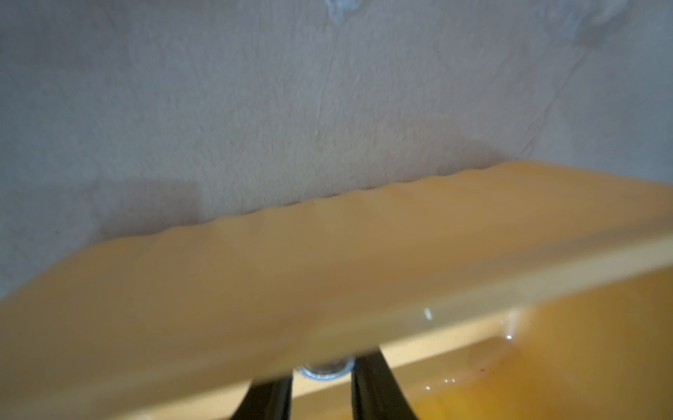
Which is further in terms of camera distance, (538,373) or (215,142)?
(538,373)

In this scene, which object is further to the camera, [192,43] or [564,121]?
[564,121]

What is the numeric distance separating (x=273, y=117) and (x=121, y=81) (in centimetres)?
4.2

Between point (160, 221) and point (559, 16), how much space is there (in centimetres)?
15.5

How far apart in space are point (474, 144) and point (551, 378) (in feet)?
0.481

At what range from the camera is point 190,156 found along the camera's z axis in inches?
3.03

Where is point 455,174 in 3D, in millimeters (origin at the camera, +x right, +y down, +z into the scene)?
(54, -11, 98)

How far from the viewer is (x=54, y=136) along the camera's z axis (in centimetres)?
6.8

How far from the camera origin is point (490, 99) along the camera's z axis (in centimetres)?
9.0

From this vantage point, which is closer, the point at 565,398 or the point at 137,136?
the point at 137,136

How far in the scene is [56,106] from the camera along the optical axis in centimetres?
6.5

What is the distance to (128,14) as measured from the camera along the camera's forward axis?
6.1 centimetres

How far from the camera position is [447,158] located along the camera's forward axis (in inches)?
3.78

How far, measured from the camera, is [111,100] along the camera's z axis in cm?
6.7

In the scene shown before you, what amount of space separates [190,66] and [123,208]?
1.95 inches

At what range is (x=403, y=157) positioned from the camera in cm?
9.2

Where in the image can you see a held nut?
(325, 370)

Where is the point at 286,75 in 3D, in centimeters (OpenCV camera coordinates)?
(-1.2, -3.8, 7.3)
